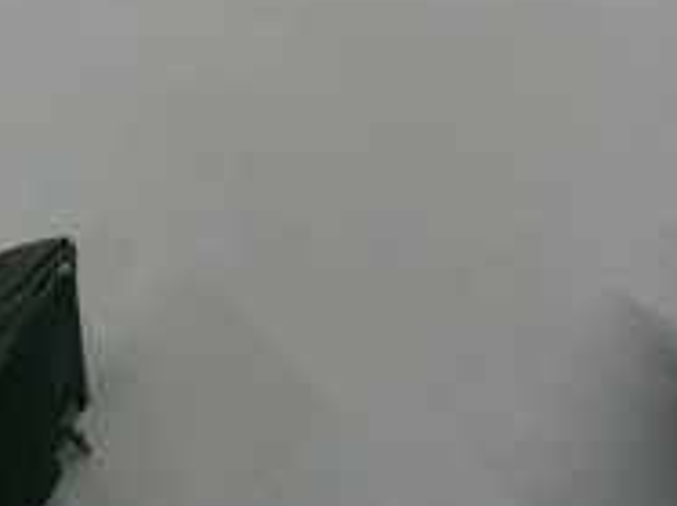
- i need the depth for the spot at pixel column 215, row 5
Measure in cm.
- about 13.4cm
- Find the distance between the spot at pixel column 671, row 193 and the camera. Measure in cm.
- about 11.9cm
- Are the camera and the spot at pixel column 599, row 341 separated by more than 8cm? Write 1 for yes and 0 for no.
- 1
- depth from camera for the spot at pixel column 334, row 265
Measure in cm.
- about 11.2cm
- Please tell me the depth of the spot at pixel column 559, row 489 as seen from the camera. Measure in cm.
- about 9.9cm
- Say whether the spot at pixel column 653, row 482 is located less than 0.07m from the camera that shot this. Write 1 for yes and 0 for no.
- 0
